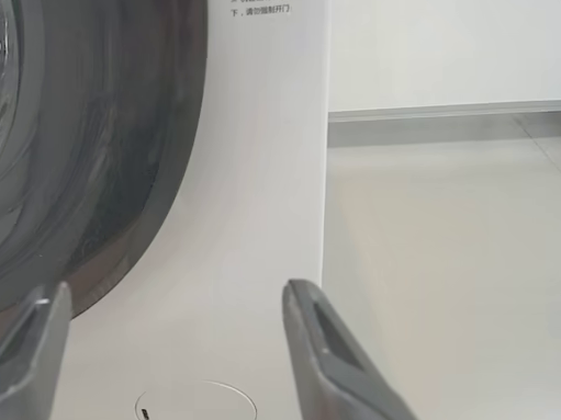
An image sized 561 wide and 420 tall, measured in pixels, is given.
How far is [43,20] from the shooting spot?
27.7 centimetres

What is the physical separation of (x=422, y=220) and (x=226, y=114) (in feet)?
2.15

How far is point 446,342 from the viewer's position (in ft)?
2.28

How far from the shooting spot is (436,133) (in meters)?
1.17

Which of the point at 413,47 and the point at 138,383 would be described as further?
the point at 413,47

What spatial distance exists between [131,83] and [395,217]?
70.9cm

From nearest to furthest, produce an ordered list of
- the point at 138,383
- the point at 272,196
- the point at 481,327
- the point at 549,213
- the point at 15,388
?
the point at 15,388 → the point at 272,196 → the point at 138,383 → the point at 481,327 → the point at 549,213

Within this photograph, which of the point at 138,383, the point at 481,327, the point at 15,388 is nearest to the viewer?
the point at 15,388

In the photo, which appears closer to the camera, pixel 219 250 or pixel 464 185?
pixel 219 250

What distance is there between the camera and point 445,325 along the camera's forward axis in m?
0.72

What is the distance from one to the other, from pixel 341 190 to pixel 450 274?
28.7 centimetres

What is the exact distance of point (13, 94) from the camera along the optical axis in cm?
30.5

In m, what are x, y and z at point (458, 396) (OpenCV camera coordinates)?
(0.201, 0.213, 0.624)

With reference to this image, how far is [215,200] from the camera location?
14.16 inches

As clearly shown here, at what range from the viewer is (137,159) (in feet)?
1.01

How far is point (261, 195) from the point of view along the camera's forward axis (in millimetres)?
363

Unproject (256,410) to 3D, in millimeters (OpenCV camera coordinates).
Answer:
(-22, 191, 496)

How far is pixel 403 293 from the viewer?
776 mm

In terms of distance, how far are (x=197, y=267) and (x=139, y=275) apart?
0.04 meters

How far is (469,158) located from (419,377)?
0.57m

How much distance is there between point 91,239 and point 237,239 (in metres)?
0.10

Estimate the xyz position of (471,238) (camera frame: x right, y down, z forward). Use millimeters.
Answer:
(289, 47, 881)

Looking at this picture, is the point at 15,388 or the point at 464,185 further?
the point at 464,185
